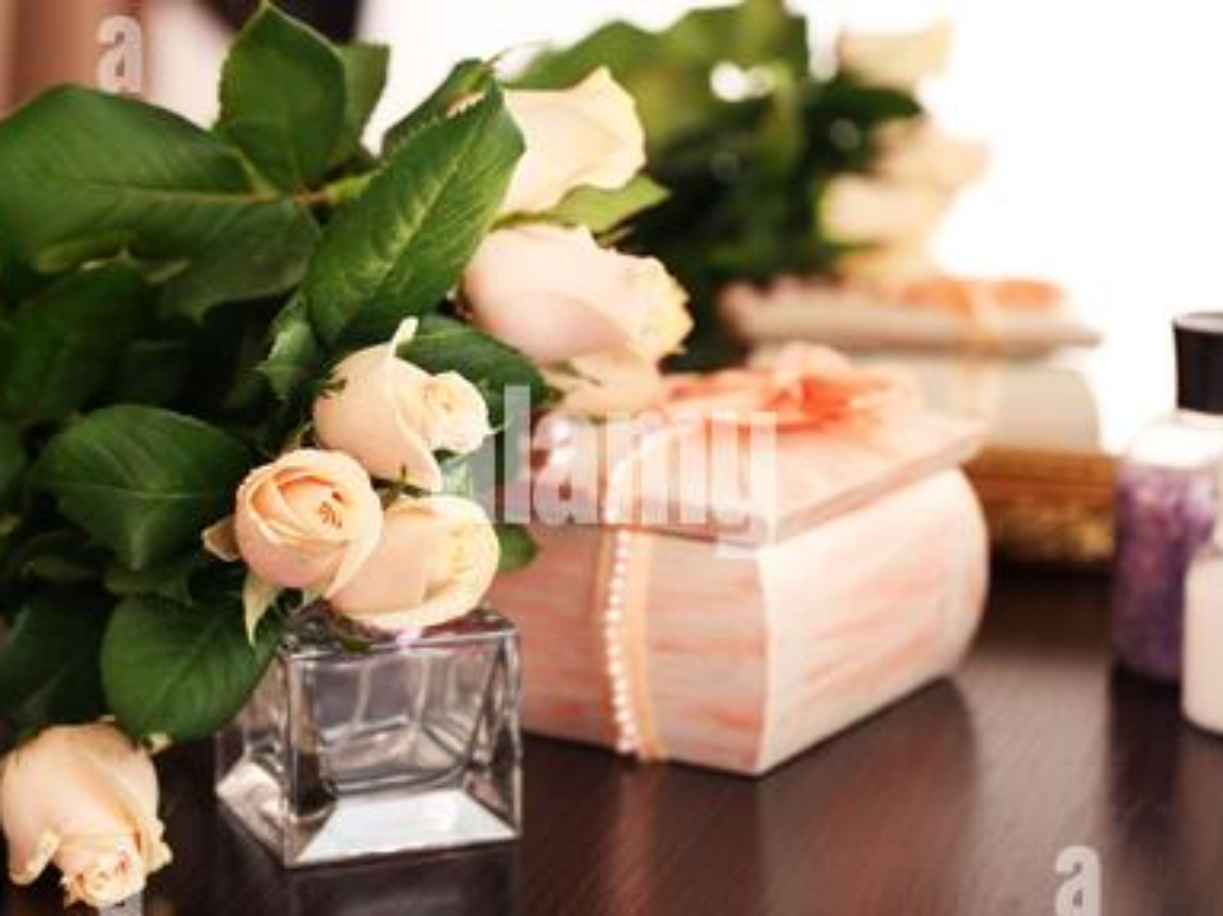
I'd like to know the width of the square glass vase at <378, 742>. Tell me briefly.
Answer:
7.3 centimetres, roughly.
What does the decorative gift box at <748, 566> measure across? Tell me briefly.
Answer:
15.8 centimetres, roughly.
